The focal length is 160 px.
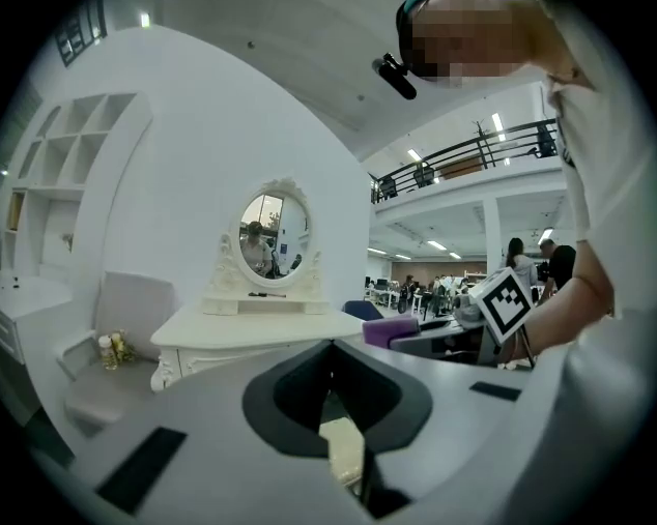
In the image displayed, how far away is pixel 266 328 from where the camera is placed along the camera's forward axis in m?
0.60

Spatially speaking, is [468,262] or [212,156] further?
[468,262]

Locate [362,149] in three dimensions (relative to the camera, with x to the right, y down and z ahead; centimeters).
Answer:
(98.6, -330.3, 393.3)

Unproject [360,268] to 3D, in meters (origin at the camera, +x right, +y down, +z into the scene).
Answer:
(0.268, 0.053, 1.307)

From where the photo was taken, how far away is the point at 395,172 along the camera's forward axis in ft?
10.41

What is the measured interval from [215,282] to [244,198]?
0.51 meters

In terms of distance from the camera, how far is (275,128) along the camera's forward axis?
89.0 centimetres

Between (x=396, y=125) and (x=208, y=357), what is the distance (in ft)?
16.25

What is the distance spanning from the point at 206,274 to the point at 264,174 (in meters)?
0.69

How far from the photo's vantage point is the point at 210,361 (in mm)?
388

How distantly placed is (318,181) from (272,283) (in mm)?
794

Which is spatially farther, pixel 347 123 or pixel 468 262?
pixel 468 262

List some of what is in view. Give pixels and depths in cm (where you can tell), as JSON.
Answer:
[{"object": "cloth", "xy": [391, 330], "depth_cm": 20.1}, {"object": "seat", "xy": [343, 448]}]

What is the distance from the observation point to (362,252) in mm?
1329

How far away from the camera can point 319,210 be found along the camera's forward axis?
1084 mm

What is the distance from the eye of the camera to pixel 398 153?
3754 millimetres

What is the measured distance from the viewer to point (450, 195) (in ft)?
6.77

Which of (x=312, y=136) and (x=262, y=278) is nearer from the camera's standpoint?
(x=262, y=278)
